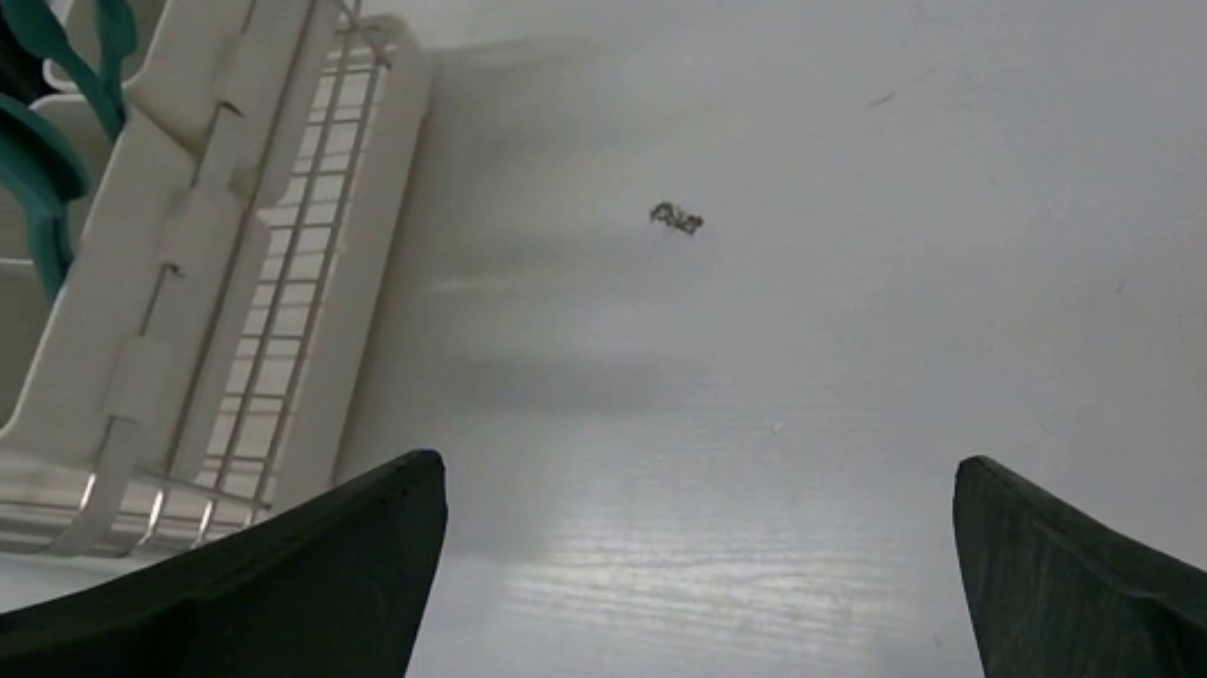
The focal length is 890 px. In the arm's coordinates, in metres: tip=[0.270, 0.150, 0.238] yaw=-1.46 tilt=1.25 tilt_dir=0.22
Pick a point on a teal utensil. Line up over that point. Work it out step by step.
Teal utensil: pixel (37, 25)
Going straight down, the gripper lands at: (902, 604)
Gap right in the picture ~ -0.222 m
Gap up in the picture ~ 0.159 m
Picture right, in the arm's axes = (cos(yaw), sin(yaw)) = (cos(-1.46), sin(-1.46)) = (0.111, -0.994)
Picture up, in the arm's axes = (-sin(yaw), cos(yaw)) = (0.994, 0.111)
Move = gap right * picture right + gap up * picture up = -0.222 * (0.111, -0.994) + 0.159 * (0.994, 0.111) = (0.133, 0.238) m
Target = tip + move = (0.270, 0.150) + (0.133, 0.238) = (0.403, 0.388) m
Length of the move = sqrt(0.133**2 + 0.238**2) = 0.273 m
Lined up already (within 0.02 m)? 0.273 >= 0.02, so no
